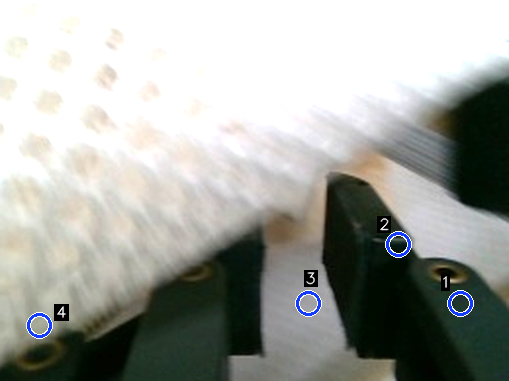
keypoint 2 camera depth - 2.9 inches
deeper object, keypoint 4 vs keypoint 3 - keypoint 3
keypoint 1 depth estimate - 2.4 inches
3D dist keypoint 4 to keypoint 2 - 2.3 inches
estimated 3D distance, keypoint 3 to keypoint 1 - 3.2 inches
